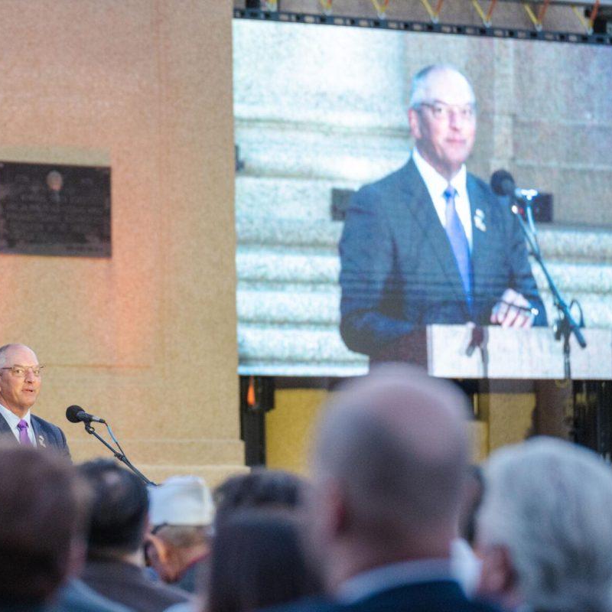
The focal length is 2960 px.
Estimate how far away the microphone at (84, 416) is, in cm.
1354.9
